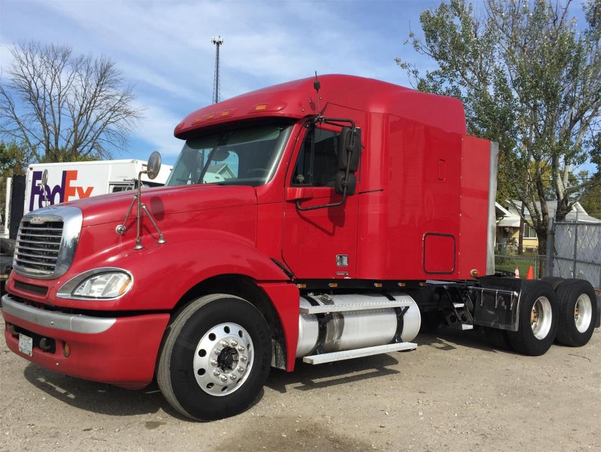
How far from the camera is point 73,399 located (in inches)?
200

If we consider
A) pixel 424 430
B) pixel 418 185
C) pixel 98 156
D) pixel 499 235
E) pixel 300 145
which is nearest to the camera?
pixel 424 430

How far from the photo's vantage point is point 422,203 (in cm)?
661

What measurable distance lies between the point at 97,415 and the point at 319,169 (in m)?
3.12

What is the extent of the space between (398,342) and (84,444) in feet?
12.0

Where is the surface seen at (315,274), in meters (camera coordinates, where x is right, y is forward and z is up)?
(0.15, 5.74, -0.51)

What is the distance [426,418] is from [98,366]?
287 centimetres

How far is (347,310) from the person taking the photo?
18.9 feet

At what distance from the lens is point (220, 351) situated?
4.57 metres

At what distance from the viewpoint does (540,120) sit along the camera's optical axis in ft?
51.6

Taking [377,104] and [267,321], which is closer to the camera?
[267,321]

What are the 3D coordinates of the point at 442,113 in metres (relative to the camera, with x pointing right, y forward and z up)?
(1.85, 7.07, 1.46)

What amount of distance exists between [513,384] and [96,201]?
489cm

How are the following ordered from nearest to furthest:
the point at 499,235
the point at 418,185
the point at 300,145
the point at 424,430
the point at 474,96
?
1. the point at 424,430
2. the point at 300,145
3. the point at 418,185
4. the point at 474,96
5. the point at 499,235

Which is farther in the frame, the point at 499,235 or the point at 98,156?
the point at 499,235

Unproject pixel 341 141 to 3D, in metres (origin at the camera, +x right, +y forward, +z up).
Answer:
(0.41, 5.39, 0.83)

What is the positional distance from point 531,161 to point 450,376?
36.7 feet

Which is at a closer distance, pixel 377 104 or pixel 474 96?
pixel 377 104

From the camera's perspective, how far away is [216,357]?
4.54 m

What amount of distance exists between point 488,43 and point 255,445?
50.1 feet

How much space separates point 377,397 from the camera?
5516mm

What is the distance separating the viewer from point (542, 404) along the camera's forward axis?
18.1 feet

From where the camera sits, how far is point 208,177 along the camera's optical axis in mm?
5801
